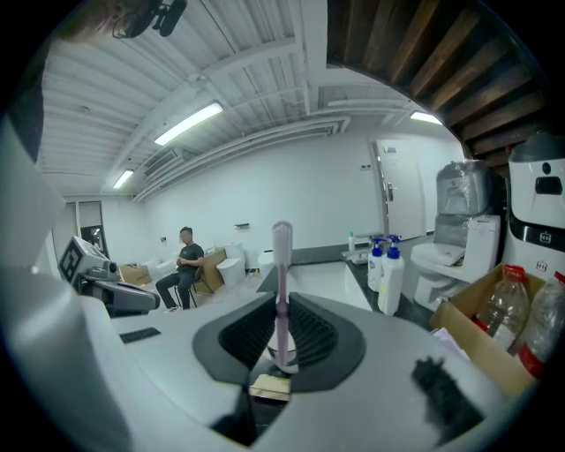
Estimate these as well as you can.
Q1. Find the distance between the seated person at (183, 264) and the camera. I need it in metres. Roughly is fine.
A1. 1.7 m.

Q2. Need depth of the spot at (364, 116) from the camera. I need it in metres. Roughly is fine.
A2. 2.1 m.

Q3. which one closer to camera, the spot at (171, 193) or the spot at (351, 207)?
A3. The spot at (351, 207).

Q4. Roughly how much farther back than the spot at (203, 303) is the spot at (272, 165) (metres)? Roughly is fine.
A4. 0.8 m.

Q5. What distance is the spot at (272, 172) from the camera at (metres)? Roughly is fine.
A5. 2.5 m.

